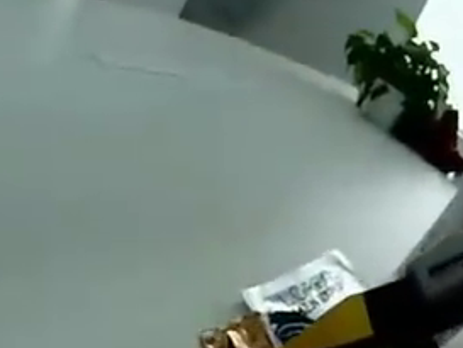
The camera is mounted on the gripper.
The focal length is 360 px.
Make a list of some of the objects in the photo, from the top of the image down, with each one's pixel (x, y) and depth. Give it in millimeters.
- green potted plant: [394, 80]; 875 mm
- white snack packet: [314, 287]; 210 mm

